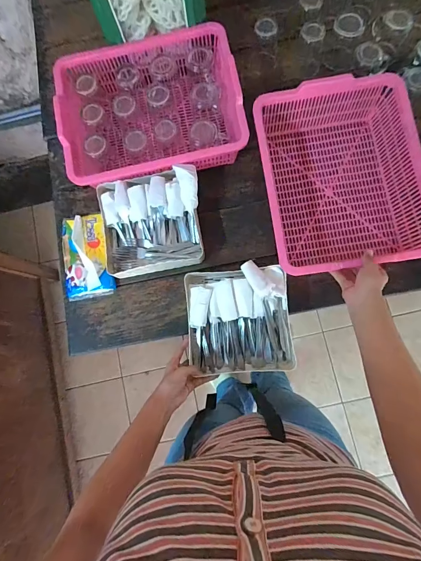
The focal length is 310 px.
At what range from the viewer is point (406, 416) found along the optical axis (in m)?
0.38

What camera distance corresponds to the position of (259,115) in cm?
65.2

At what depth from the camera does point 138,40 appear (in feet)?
2.33

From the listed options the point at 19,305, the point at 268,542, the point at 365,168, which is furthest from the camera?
the point at 19,305

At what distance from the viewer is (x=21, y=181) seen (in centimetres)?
157.6

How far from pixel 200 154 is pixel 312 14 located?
41.0 cm

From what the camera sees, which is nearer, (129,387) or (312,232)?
(312,232)

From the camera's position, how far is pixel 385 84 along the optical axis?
645 millimetres

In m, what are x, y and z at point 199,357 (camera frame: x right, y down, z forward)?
(-0.022, 0.163, 0.659)

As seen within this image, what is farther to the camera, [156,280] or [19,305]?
[19,305]

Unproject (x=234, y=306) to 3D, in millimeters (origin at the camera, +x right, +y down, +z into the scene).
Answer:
(48, 52, 634)

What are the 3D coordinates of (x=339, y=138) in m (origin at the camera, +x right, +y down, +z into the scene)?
(0.291, -0.319, 0.705)

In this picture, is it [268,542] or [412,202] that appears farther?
[412,202]

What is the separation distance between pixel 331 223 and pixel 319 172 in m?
0.12

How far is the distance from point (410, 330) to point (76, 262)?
1.30m

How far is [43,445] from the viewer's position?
1074mm

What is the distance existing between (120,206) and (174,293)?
0.22 meters

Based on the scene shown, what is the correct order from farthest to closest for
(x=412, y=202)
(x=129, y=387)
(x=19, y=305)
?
(x=129, y=387), (x=19, y=305), (x=412, y=202)

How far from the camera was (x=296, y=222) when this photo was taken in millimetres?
712

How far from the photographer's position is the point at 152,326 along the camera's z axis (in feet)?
2.31

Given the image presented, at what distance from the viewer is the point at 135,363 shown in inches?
54.19

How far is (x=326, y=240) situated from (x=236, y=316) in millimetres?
275

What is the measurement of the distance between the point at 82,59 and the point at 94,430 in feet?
4.16
